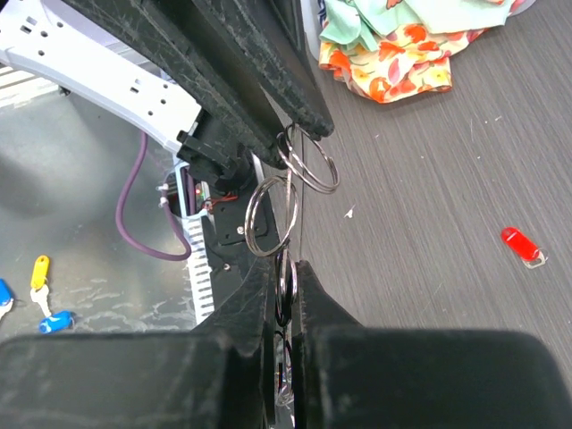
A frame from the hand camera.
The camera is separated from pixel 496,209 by 486 mm.
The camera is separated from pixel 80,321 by 525 mm.
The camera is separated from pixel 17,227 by 591 mm.
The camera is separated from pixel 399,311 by 465 mm.
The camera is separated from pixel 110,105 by 399 mm.
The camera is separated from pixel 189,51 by 96 mm.
